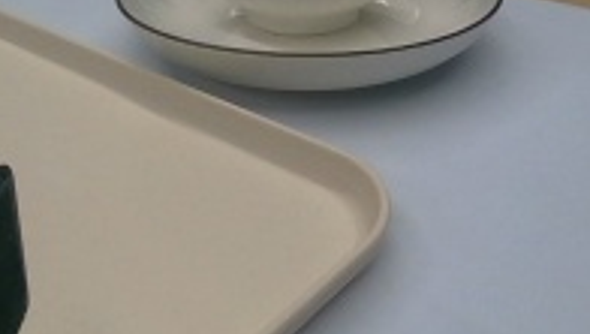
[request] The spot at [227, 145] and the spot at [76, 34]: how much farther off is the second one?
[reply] around 0.094 m
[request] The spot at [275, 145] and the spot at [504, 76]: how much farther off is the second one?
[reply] around 0.067 m
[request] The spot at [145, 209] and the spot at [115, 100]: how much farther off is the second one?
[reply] around 0.059 m
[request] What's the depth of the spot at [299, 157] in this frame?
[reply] around 0.225 m
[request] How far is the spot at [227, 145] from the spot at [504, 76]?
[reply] around 0.136 m
